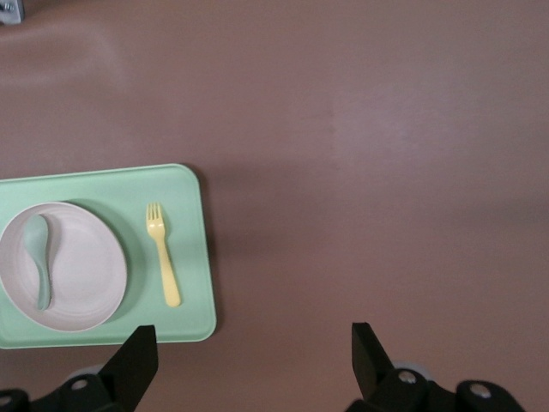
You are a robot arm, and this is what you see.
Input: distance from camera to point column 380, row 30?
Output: 41.1 cm.
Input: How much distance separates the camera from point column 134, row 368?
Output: 12.4 cm.
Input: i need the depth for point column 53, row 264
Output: 49.1 cm.
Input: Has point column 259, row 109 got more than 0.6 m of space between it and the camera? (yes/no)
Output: No.
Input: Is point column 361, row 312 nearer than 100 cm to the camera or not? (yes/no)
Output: Yes.
